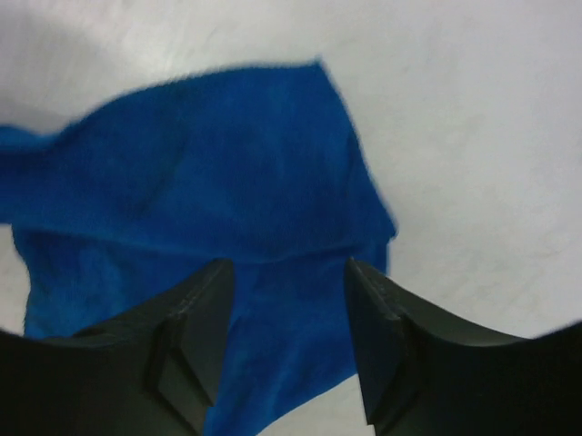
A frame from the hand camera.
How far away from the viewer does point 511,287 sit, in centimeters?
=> 30.8cm.
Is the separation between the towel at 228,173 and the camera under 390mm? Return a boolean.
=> True
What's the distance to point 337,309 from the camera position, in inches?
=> 10.2in.
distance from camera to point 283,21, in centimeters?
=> 22.7cm.
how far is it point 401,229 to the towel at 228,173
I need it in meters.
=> 0.140m.
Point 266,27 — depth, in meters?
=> 0.226m.
